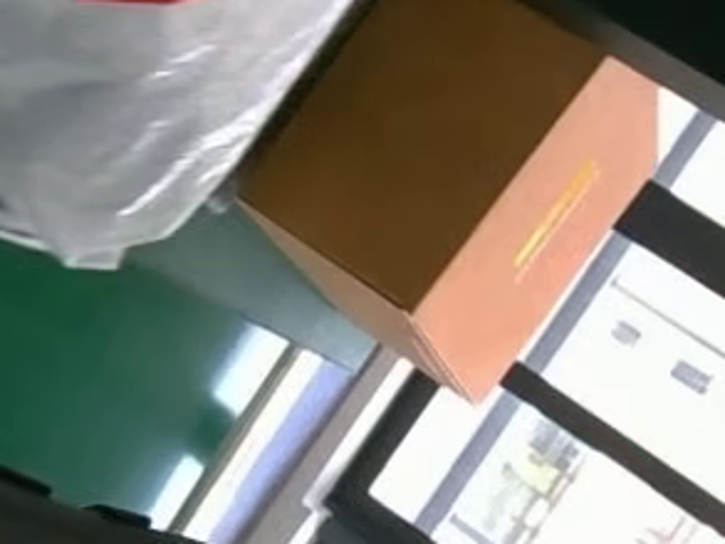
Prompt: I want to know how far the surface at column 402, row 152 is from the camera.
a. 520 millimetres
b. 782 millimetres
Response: a. 520 millimetres

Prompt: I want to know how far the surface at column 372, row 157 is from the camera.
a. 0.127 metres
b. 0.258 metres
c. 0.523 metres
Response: c. 0.523 metres

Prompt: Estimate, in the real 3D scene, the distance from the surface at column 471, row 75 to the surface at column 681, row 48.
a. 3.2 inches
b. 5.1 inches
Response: b. 5.1 inches

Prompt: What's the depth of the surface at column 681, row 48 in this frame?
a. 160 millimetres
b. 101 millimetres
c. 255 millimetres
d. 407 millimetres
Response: d. 407 millimetres

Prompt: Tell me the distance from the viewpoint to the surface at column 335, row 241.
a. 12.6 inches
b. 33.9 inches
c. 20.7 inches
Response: c. 20.7 inches

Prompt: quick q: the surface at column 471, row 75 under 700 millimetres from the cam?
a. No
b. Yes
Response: b. Yes

